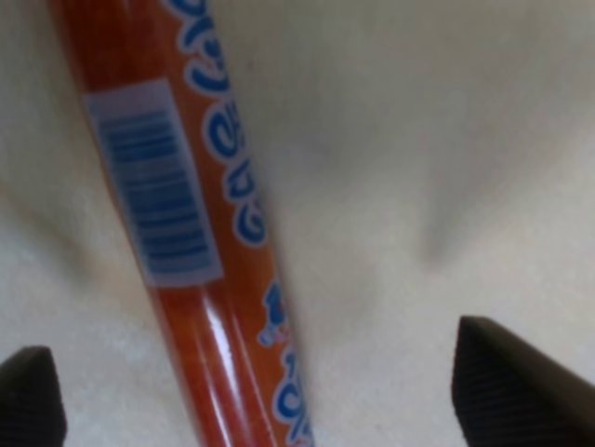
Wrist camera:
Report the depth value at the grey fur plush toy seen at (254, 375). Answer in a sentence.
This photo doesn't show any grey fur plush toy.
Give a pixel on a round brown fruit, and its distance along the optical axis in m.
No round brown fruit in view, so I can't say.
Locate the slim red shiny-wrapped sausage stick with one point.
(186, 186)
